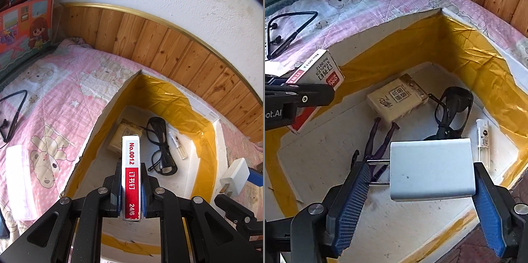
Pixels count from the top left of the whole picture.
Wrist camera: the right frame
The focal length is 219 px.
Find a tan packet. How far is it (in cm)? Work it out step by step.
Location: (397, 99)
Endpoints: (374, 111), (418, 85)
Size in pixels = √((418 − 374)² + (111 − 85)²) = 51 px
Physical size ≈ 7.0 cm
Depth = focal length × physical size ÷ size in pixels = 219 × 7.0 ÷ 51 = 30.1 cm
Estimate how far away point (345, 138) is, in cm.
27.0
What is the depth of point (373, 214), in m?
0.24
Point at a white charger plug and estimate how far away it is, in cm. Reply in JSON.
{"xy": [431, 171], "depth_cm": 10.4}
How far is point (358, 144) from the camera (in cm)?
27.0
